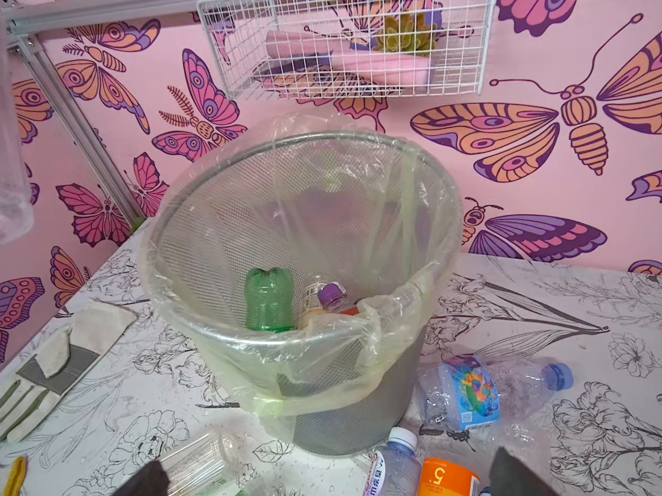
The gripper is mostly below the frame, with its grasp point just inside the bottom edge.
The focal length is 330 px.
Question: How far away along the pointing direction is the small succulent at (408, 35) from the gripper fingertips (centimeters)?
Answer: 31.8 centimeters

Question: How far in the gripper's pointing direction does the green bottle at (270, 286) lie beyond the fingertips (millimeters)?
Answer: 292 millimeters

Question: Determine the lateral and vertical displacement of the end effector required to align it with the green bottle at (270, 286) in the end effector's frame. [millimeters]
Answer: 73 millimeters to the left; 85 millimeters down

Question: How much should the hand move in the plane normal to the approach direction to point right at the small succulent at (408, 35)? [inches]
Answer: 2.8 inches to the right; 5.8 inches up

